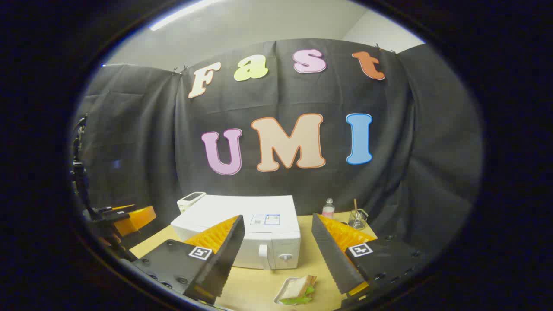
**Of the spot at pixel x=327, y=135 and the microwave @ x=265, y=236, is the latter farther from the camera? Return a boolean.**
False

